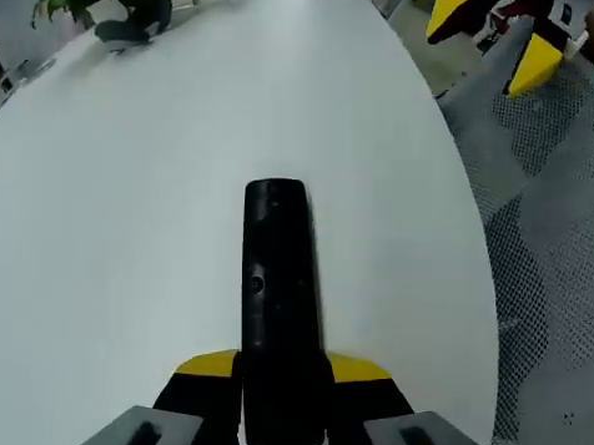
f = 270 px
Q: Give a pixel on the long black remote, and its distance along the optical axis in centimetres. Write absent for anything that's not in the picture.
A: (280,299), 12.0 centimeters
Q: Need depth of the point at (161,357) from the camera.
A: 12.4 centimeters
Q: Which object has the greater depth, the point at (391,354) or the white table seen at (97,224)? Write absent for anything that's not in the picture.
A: The white table seen at (97,224)
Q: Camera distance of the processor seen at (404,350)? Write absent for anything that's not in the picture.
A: absent
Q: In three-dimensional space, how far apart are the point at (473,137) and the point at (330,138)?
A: 14.0 centimeters
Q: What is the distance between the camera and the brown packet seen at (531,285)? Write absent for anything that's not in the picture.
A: absent
